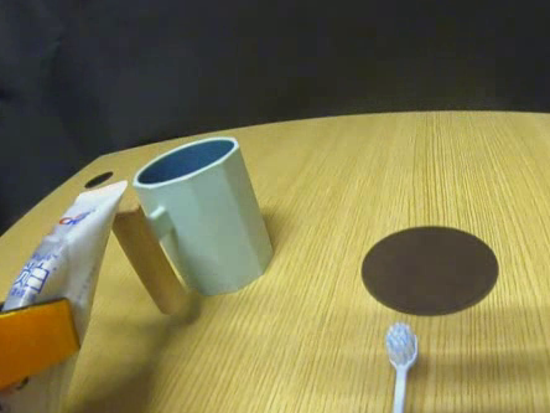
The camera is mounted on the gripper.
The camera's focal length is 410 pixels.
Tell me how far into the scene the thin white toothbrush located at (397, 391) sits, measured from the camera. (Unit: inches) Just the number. 6.2
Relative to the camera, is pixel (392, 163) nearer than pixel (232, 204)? no
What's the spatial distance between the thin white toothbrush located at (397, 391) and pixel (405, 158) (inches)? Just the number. 11.8
